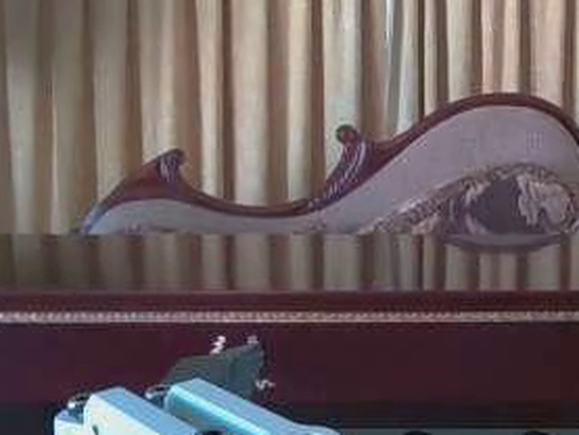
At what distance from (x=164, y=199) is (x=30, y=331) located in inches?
63.29

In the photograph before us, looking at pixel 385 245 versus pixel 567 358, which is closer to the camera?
pixel 567 358

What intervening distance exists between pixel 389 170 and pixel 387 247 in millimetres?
1350

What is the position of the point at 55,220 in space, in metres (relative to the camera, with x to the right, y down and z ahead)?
(-0.891, 0.006, 3.343)

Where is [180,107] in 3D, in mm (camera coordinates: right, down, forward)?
(-413, -431, 3264)

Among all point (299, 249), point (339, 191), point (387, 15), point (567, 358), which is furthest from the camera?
point (387, 15)

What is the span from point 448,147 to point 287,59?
0.874 metres

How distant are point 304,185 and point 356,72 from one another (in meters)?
0.488

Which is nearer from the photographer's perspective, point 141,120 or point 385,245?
point 385,245

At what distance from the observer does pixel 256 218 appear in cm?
267.7

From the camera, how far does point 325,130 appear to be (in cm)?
321.2

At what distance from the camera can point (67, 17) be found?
326.0 cm

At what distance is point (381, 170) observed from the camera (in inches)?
105.13

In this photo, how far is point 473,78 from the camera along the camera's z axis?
3.152m

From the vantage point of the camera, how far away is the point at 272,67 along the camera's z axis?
3208 millimetres

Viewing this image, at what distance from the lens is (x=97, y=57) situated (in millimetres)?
3273

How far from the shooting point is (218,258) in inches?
51.78

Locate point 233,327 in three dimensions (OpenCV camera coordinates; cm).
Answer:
(-7.0, 14.2, 110.2)

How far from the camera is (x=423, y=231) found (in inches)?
94.23

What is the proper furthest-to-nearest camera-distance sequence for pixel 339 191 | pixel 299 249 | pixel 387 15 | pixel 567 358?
1. pixel 387 15
2. pixel 339 191
3. pixel 299 249
4. pixel 567 358

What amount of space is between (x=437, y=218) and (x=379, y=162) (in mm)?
380

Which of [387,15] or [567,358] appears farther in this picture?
[387,15]

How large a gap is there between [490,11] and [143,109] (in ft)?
4.634
